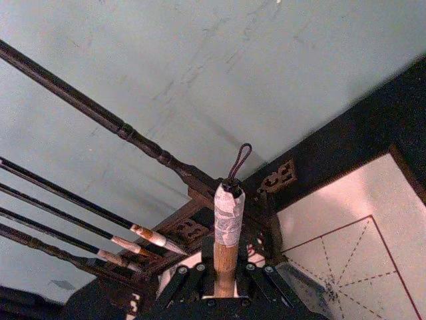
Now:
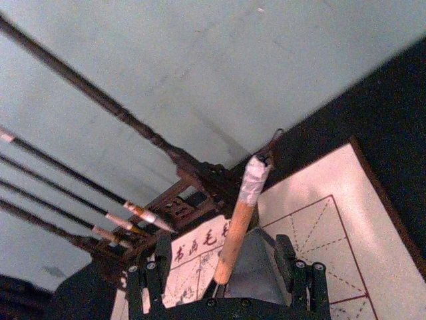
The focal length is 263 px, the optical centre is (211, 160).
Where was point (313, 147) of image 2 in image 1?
[342, 155]
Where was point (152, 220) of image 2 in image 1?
[162, 243]
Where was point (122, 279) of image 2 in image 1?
[132, 302]
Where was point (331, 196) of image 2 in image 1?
[370, 217]
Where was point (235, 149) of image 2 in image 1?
[251, 157]
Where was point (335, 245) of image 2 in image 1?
[382, 280]
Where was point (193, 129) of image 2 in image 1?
[203, 138]
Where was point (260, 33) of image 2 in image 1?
[278, 28]
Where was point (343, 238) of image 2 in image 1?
[392, 271]
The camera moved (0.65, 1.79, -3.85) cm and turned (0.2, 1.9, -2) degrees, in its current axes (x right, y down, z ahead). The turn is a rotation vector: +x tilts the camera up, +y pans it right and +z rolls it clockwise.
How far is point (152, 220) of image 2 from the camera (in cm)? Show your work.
Same point in image 1: (162, 243)
Lens distortion: small
Corrected for the turn = (162, 243) rotated by (-0.2, -1.9, 2) degrees = (150, 243)
Shift in y = 243 - 220 = 23 px
Pixels from centre = 243 - 160 = 83 px
Depth = (focal length * move down - pixels from centre * move ahead) / shift = (263 * 1.79 - 83 * (-3.85)) / 23 = (470.77 - (-319.55)) / 23 = 790.32 / 23 = 34.4 cm
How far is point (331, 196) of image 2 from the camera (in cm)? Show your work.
Same point in image 1: (370, 217)
Lens distortion: small
Corrected for the turn = (370, 217) rotated by (-0.2, -1.9, 2) degrees = (356, 222)
Shift in y = 222 - 196 = 26 px
Pixels from centre = 222 - 160 = 62 px
Depth = (focal length * move down - pixels from centre * move ahead) / shift = (263 * 1.79 - 62 * (-3.85)) / 26 = (470.77 - (-238.7)) / 26 = 709.47 / 26 = 27.3 cm
